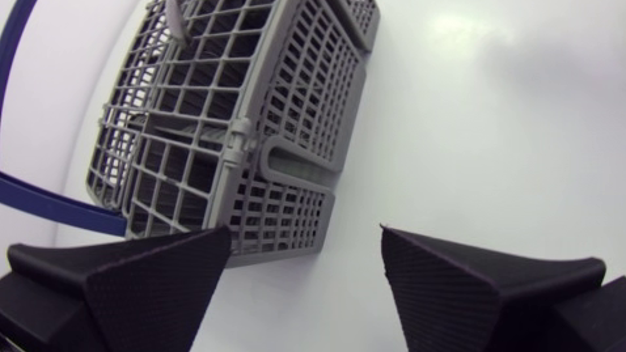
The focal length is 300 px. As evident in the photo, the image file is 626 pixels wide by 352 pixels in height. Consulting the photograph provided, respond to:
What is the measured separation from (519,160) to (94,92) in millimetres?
707

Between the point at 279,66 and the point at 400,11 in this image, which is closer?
the point at 279,66

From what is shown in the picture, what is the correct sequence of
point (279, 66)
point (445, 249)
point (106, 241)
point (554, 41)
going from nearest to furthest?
1. point (445, 249)
2. point (279, 66)
3. point (554, 41)
4. point (106, 241)

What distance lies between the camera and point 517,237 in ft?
0.515

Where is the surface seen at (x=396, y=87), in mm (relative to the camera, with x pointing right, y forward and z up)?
(63, 211, 67)

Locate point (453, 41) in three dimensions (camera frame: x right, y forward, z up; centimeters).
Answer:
(10.9, 19.4, 10.3)

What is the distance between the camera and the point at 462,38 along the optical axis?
191mm

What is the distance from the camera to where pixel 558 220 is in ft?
0.474

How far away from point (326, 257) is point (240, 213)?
0.100 m

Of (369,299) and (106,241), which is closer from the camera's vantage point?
(369,299)

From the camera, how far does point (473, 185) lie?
176 millimetres

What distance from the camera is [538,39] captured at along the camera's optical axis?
0.162m

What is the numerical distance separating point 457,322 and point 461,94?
178 mm

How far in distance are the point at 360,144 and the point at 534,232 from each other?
141mm

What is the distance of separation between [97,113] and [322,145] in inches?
20.18

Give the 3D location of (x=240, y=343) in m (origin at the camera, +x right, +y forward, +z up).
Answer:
(-0.066, 0.235, -0.154)

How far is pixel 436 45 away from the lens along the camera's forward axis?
20.0cm

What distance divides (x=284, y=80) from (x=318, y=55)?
3.4cm

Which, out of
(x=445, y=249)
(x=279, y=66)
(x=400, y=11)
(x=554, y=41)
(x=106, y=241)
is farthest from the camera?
(x=106, y=241)

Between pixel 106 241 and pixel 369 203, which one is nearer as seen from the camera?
pixel 369 203

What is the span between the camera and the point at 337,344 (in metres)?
0.198

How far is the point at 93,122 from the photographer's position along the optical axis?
0.461 meters

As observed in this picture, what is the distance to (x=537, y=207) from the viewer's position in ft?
0.503
